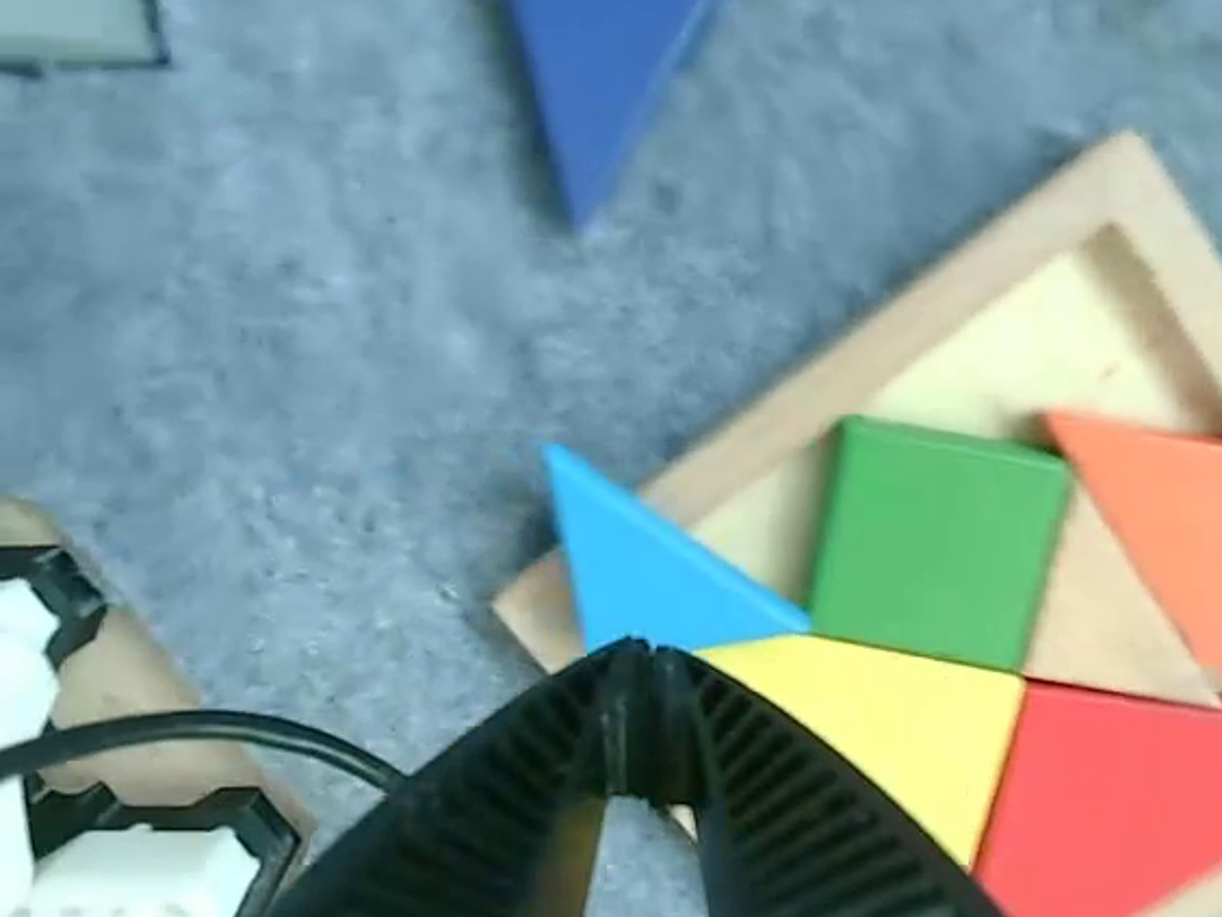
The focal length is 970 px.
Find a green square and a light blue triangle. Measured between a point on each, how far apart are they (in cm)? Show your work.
Green square: pixel (939, 532), depth ≈ 14.9 cm
Light blue triangle: pixel (644, 582), depth ≈ 14.8 cm
Gap across the image ≈ 4.6 cm
Depth gap = 14.9 - 14.8 = 0.1 cm
Straight-line distance = √(gap across the image² + depth gap²) = √(4.6² + 0.1²) = 4.6 cm
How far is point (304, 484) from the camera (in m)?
0.159
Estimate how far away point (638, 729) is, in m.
0.113
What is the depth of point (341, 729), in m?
0.169
